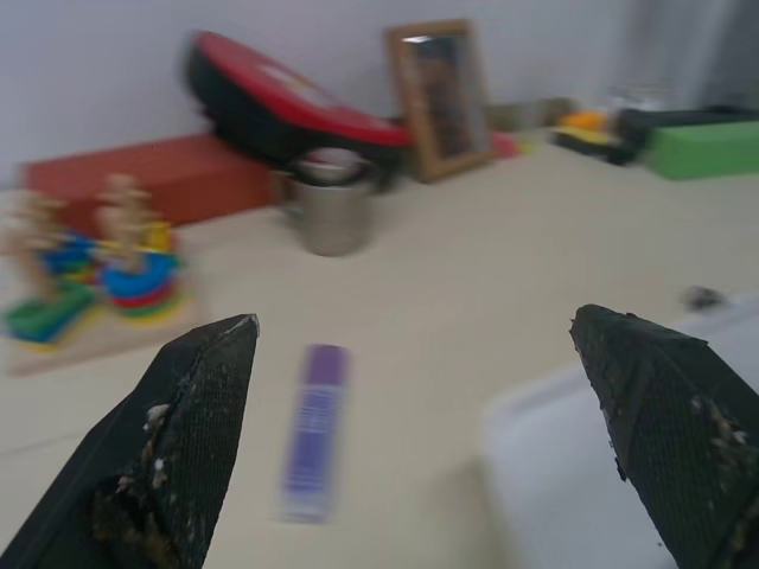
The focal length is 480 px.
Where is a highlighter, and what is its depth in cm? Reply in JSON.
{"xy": [313, 429], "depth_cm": 28.1}
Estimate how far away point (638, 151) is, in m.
0.694
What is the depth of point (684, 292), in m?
0.421
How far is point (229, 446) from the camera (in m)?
0.084
